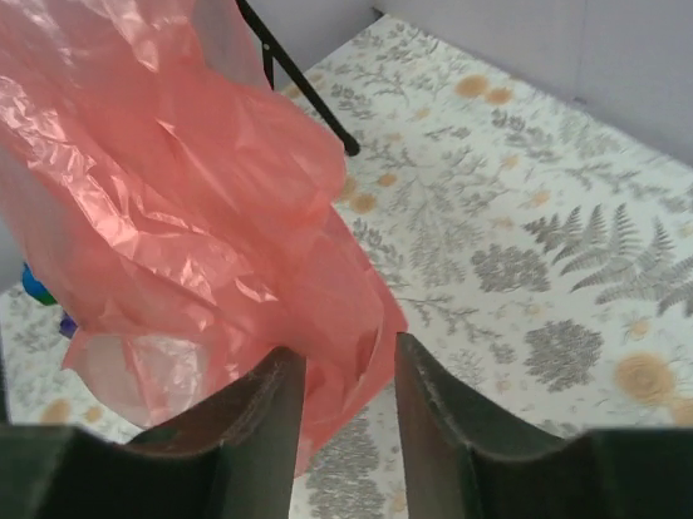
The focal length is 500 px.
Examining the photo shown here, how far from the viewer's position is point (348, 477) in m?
0.391

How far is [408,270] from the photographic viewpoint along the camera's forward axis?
1.582ft

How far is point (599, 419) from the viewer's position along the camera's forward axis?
35.2 centimetres

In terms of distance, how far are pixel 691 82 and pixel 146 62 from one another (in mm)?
443

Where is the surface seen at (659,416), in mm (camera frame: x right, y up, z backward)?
(223, -112, -340)

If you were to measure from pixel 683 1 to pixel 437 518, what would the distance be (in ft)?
1.474

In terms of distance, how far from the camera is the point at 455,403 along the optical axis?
0.090 metres

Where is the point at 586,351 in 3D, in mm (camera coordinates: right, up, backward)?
(190, -73, -382)

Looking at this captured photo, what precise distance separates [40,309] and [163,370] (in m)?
0.600

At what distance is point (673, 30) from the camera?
1.294 ft

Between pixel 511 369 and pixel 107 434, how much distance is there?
0.402m

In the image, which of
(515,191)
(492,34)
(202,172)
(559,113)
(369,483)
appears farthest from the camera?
(492,34)

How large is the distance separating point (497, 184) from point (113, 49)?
42.6 cm

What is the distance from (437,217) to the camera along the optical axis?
50.6cm

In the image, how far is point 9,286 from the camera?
2.429 feet

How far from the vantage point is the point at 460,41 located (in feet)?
2.104

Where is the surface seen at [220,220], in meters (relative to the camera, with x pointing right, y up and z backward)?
(-0.037, 0.012, -0.146)

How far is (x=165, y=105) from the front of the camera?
0.464 ft

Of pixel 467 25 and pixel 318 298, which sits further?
pixel 467 25

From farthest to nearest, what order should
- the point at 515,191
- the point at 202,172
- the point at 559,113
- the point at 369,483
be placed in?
the point at 559,113 > the point at 515,191 > the point at 369,483 > the point at 202,172

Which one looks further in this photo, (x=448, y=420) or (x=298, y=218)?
(x=298, y=218)

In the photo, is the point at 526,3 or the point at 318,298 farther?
the point at 526,3

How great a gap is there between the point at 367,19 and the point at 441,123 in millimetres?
326
